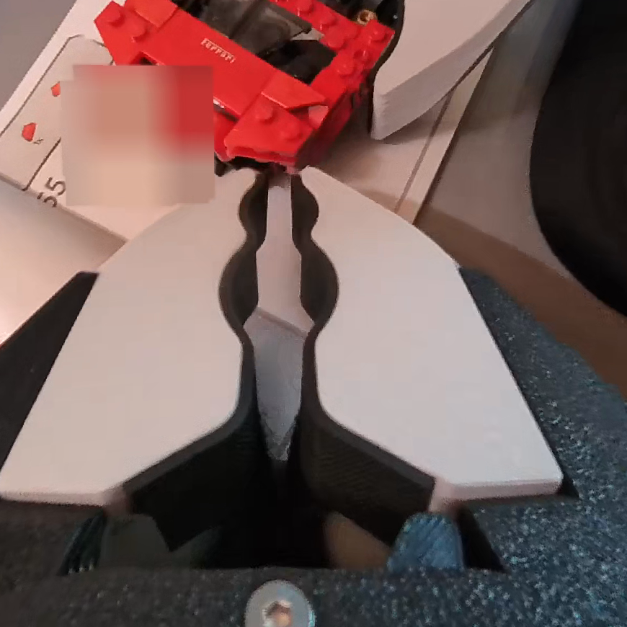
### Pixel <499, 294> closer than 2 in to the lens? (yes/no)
No

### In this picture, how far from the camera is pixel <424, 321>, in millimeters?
87 mm or so.

